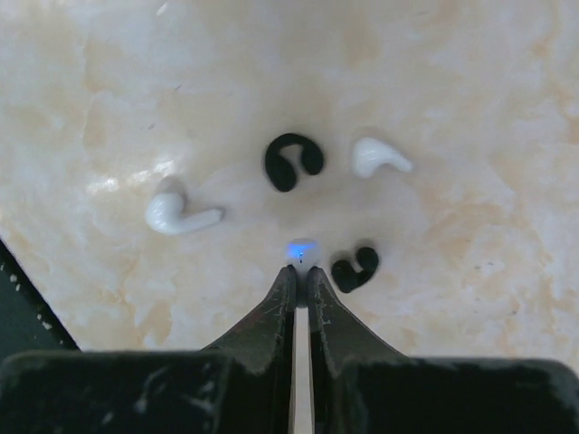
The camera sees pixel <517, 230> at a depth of 20.9 centimeters.
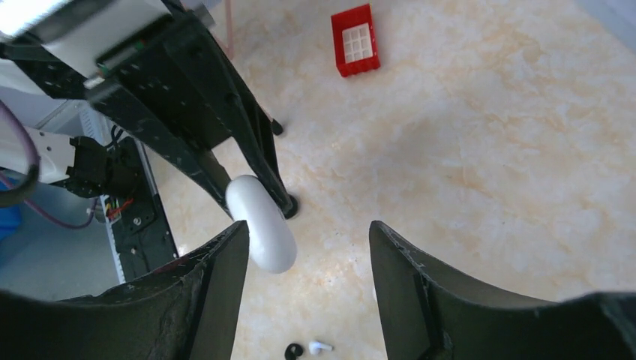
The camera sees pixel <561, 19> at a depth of 43.2 centimeters.
